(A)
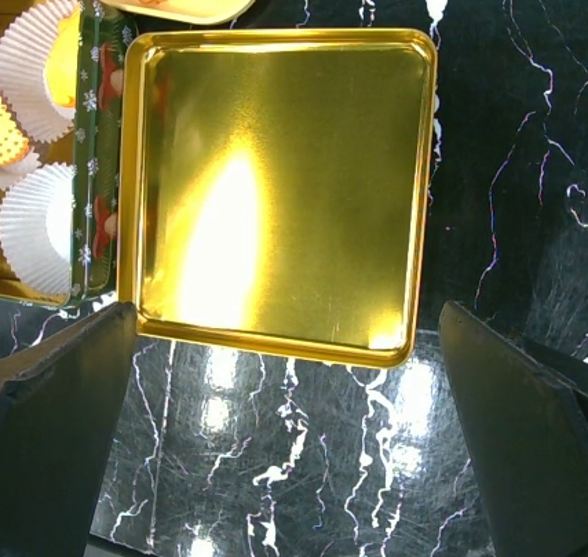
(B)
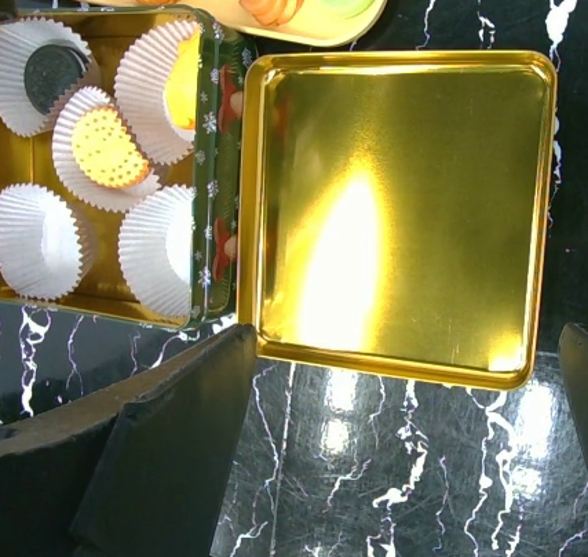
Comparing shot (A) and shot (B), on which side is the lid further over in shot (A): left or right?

left

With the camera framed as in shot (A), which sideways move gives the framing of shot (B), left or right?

left

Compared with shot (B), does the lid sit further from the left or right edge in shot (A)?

right

